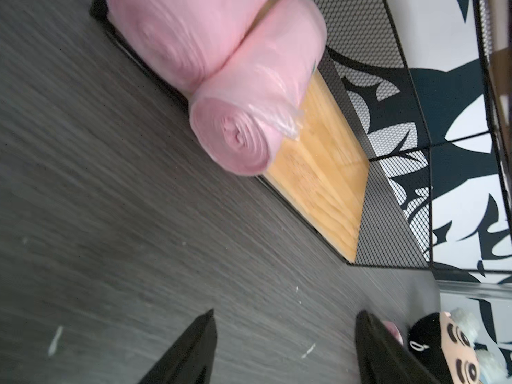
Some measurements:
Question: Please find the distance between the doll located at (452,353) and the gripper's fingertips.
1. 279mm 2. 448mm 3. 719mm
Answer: 2

